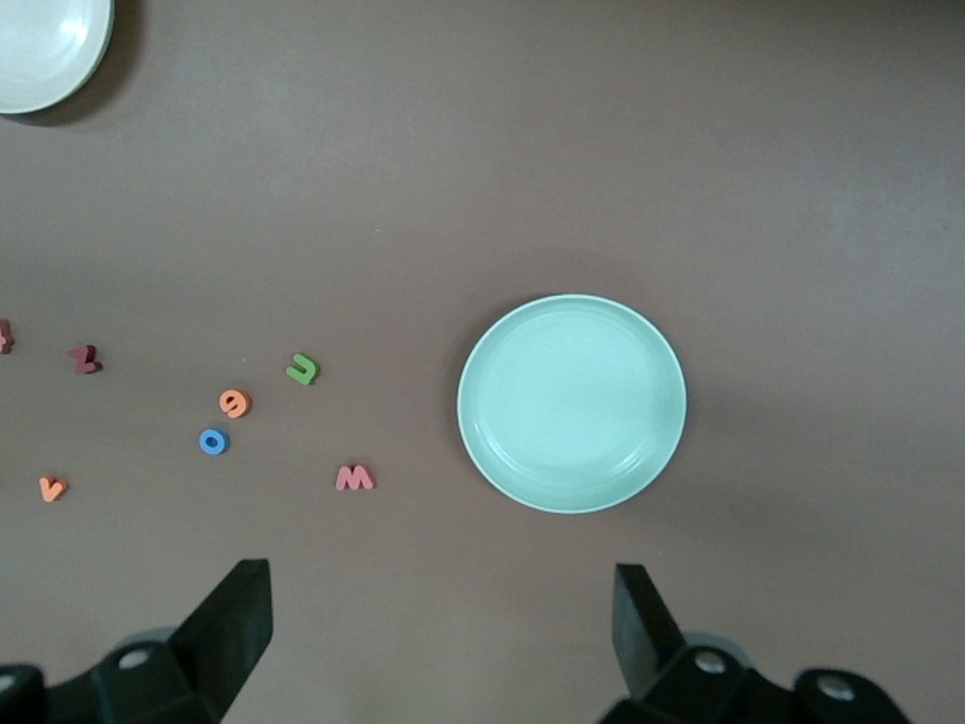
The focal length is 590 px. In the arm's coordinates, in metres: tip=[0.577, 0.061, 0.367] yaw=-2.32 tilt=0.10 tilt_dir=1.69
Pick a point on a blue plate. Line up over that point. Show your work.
Blue plate: pixel (570, 403)
Where the gripper would land: (494, 355)
Gap right in the picture ≈ 0.068 m
Gap up in the picture ≈ -0.045 m
Picture right, in the arm's axes = (cos(yaw), sin(yaw)) = (cos(-2.32), sin(-2.32)) = (-0.681, -0.732)
Picture up, in the arm's axes = (-sin(yaw), cos(yaw)) = (0.732, -0.681)
Move = gap right · picture right + gap up · picture up = 0.068 · (-0.681, -0.732) + (-0.045) · (0.732, -0.681) = (-0.079, -0.019) m
New position = tip + move = (0.577, 0.061) + (-0.079, -0.019) = (0.498, 0.042) m
Distance to move = √((-0.079)² + (-0.019)²) = 0.081 m
Lined up before the move (within 0.02 m)? 0.081 ≥ 0.02, so no
